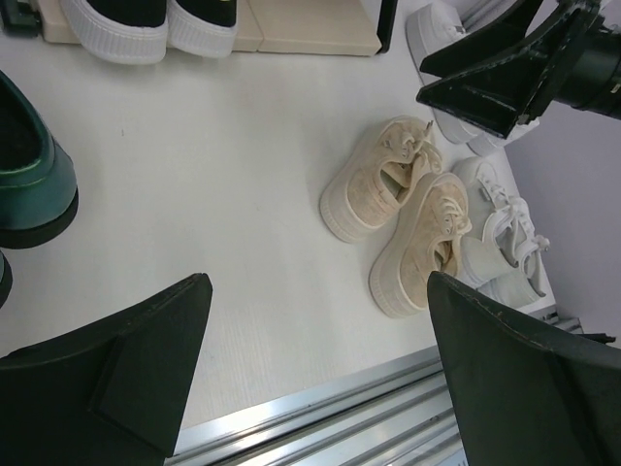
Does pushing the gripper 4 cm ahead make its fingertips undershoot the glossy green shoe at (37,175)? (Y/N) Y
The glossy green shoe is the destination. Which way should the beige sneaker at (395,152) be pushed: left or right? left
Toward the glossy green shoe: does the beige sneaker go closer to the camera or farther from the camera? closer
